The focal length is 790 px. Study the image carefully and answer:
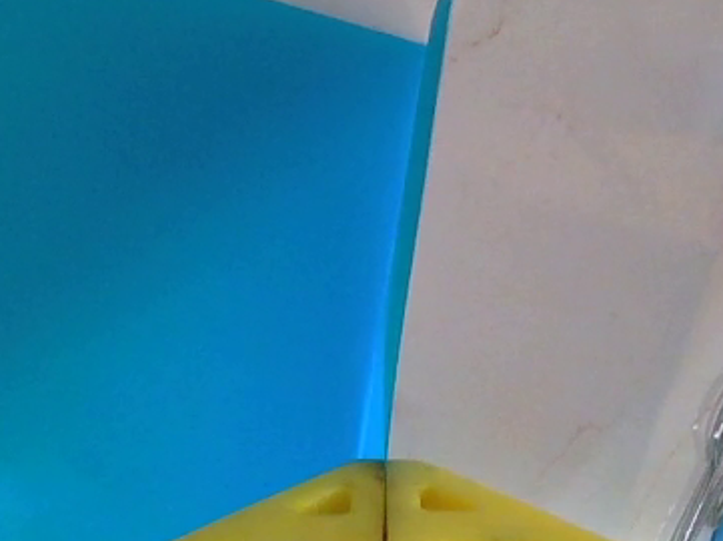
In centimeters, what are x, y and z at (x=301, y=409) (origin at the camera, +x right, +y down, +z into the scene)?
(-1.3, 3.0, 17.2)

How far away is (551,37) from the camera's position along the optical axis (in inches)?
8.27

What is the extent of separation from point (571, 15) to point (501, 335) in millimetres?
94

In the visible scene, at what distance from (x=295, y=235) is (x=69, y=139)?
0.171 feet

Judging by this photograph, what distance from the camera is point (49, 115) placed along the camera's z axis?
11.4 centimetres

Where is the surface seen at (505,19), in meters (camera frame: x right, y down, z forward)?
(0.036, -0.063, 0.193)

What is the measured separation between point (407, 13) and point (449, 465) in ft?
0.42

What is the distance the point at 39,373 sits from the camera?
0.12 m

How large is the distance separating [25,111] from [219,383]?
0.212ft

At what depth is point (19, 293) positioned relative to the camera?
0.389 feet

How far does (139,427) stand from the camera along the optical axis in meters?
0.14

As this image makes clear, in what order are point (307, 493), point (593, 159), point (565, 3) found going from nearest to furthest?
point (307, 493), point (565, 3), point (593, 159)

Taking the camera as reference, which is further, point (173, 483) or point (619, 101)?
point (619, 101)

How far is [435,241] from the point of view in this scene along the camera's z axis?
0.20 meters

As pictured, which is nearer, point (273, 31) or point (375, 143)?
point (273, 31)

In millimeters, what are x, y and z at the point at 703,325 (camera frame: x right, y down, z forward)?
(165, 26, 380)

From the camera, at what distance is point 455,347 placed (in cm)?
21.5

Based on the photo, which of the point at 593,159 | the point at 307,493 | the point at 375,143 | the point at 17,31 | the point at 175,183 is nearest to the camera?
the point at 307,493

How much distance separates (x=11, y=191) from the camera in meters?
0.11

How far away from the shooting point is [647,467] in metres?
0.37

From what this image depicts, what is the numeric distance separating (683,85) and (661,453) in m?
0.18

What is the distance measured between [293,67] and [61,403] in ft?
0.23

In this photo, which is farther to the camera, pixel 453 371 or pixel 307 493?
pixel 453 371
